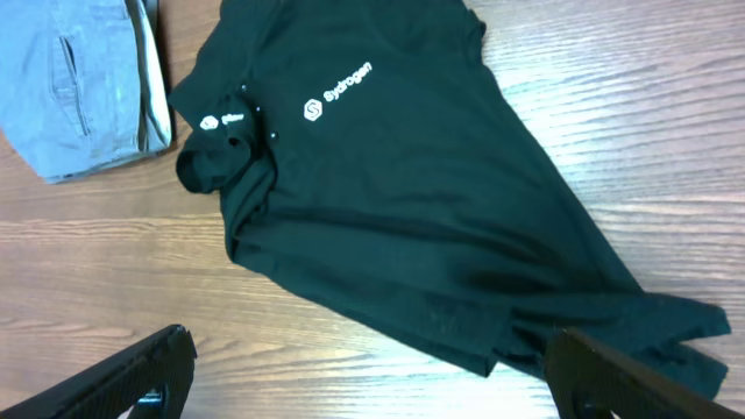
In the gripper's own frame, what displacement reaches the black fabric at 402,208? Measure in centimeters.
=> 3.3cm to the right / 9.8cm down / 29.7cm forward
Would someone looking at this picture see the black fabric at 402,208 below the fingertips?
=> no
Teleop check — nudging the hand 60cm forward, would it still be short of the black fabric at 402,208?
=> no
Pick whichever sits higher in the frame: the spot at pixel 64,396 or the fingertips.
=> the fingertips
